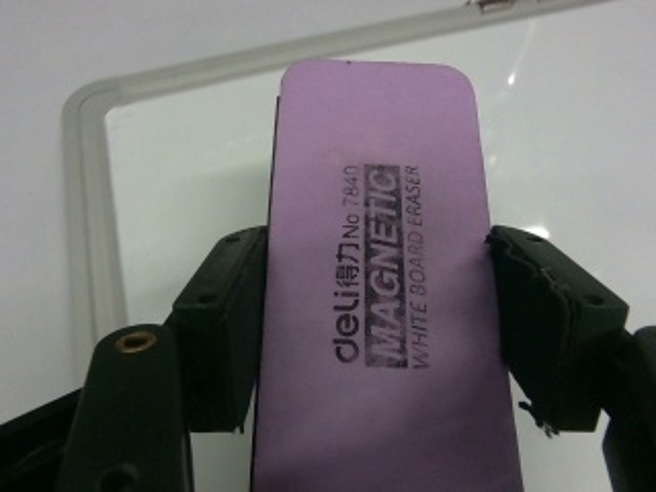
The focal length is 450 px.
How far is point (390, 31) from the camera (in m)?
0.222
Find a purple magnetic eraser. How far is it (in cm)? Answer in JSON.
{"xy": [386, 415], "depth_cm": 7.7}
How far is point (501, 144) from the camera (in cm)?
19.0
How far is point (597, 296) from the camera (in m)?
0.067
